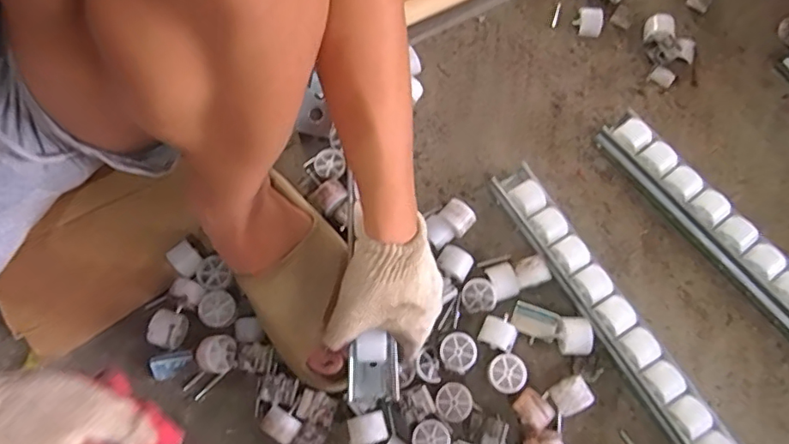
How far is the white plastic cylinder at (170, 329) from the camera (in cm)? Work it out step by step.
Opposite edges: (148, 323), (186, 335)
Actual span ~ 4.0 cm
Apparent span = sqrt((186 - 148)**2 + (335 - 323)**2) = 40 px
Focal length ~ 540 px
Depth = focal length * actual span / apparent span = 540 * 4.0 / 40 = 54.0 cm
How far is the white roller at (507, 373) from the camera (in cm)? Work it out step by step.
Opposite edges: (507, 352), (507, 394)
Actual span ~ 4.1 cm
Apparent span = 394 - 352 = 42 px
Depth = focal length * actual span / apparent span = 540 * 4.1 / 42 = 52.7 cm
